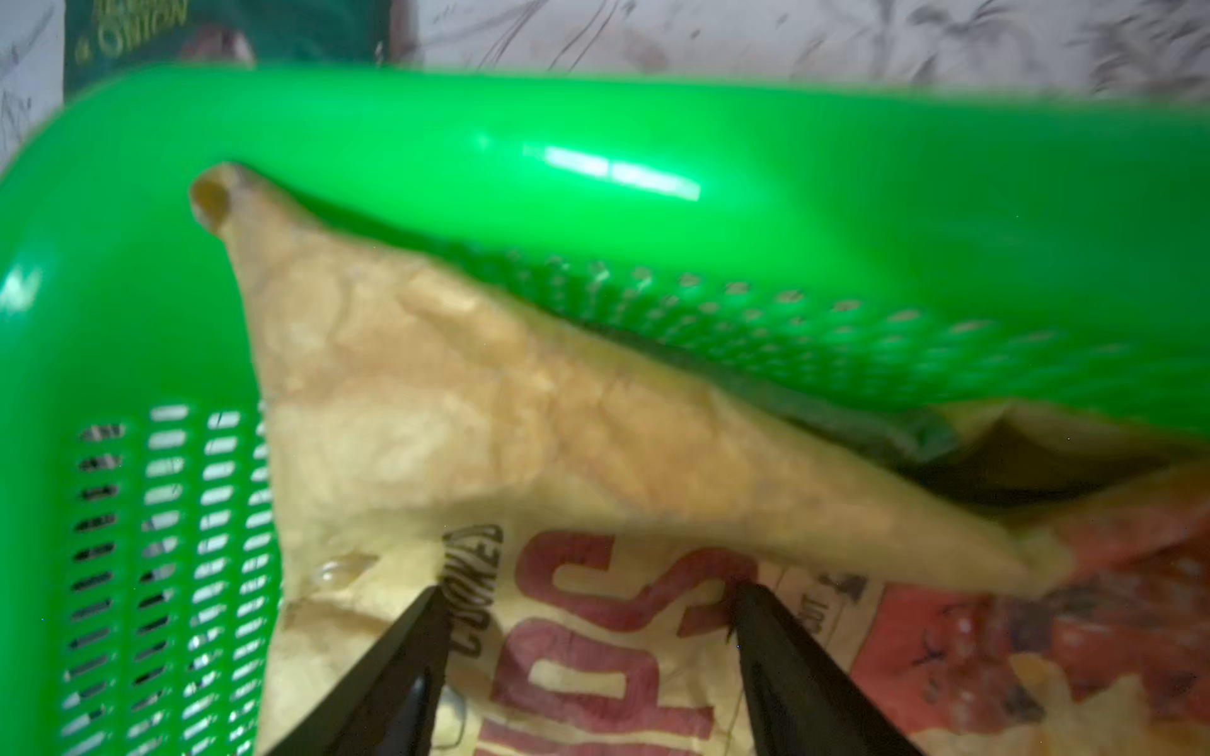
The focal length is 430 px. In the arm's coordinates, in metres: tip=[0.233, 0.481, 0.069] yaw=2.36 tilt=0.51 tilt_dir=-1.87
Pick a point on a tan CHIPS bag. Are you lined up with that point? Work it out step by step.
Tan CHIPS bag: pixel (590, 654)
Going straight down, the gripper lands at: (596, 613)
Error right in the picture ≈ 0.002 m
Error up in the picture ≈ 0.001 m
Picture right, in the arm's axes = (cos(yaw), sin(yaw)) = (cos(2.36), sin(2.36)) = (-0.710, 0.704)
Picture up, in the arm's axes = (-sin(yaw), cos(yaw)) = (-0.704, -0.710)
Move = error right × picture right + error up × picture up = 0.002 × (-0.710, 0.704) + 0.001 × (-0.704, -0.710) = (-0.002, 0.001) m
Goal = tip + move = (0.233, 0.481) + (-0.002, 0.001) = (0.231, 0.482) m
Distance to move = √((-0.002)² + 0.001²) = 0.002 m
Lined up (within 0.02 m)? 0.002 < 0.02, so yes
